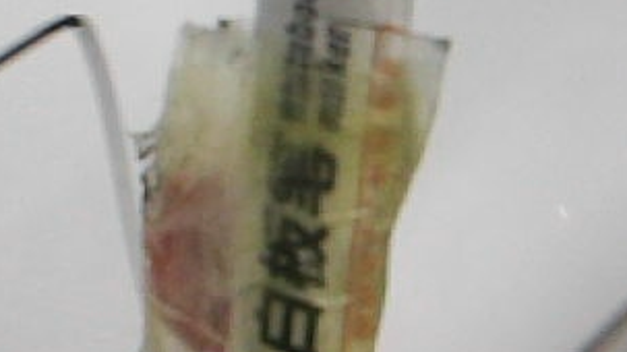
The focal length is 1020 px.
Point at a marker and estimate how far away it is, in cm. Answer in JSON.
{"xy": [342, 98], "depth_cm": 9.7}
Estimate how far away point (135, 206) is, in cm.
25.5
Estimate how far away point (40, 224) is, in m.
0.242
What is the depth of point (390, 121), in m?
0.098
